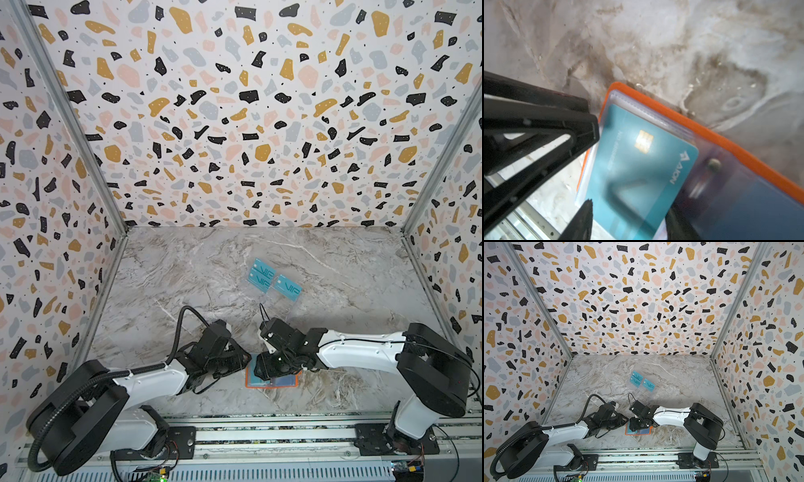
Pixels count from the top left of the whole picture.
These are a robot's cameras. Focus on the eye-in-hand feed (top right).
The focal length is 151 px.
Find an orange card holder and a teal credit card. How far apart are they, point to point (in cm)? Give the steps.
Orange card holder: pixel (724, 144), depth ≈ 7.6 cm
Teal credit card: pixel (638, 174), depth ≈ 8.8 cm
Gap in the image plane ≈ 4.7 cm
Depth gap = 8.8 − 7.6 = 1.2 cm
Total distance = √(gap in the image plane² + depth gap²) = √(4.7² + 1.2²) = 4.9 cm
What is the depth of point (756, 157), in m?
0.074
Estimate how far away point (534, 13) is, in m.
0.116
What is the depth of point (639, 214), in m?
0.092
